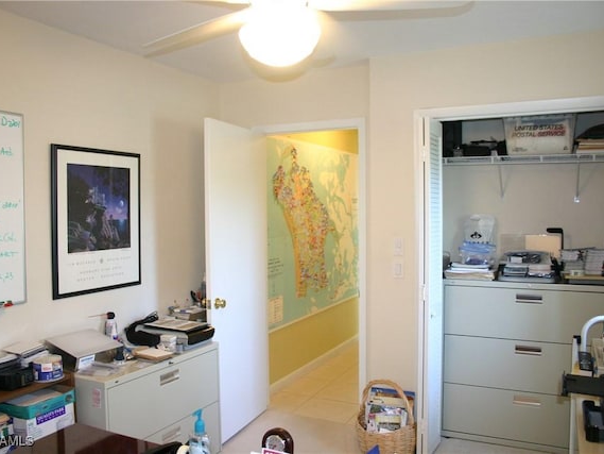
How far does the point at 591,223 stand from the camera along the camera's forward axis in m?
3.55

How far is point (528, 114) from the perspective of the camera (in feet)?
9.84

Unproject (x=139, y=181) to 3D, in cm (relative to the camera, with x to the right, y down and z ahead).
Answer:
(-98, -28, 315)

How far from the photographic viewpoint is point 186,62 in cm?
332

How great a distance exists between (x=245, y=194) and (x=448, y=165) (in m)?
1.53

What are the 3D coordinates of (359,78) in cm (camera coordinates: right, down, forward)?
(38, -99, 346)

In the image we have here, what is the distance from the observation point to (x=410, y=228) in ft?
10.7

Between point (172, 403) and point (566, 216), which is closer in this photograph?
point (172, 403)

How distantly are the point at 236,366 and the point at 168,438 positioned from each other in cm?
79

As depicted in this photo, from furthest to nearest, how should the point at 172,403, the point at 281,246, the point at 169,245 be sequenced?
the point at 281,246 → the point at 169,245 → the point at 172,403

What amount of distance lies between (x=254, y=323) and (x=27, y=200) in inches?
68.9

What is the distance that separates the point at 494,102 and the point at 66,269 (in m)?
2.52

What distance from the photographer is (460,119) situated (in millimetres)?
3107

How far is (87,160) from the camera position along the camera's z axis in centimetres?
280

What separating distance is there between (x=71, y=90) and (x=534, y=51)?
253cm

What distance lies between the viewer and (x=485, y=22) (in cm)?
264

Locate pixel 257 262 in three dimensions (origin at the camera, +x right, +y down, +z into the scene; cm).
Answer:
(-32, 25, 374)

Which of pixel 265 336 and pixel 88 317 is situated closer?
pixel 88 317

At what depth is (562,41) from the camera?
9.36 ft

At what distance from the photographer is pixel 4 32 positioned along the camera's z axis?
2419mm

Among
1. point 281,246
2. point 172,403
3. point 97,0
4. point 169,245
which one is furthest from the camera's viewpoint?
point 281,246

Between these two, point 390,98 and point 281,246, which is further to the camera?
point 281,246

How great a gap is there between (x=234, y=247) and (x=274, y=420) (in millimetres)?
1299
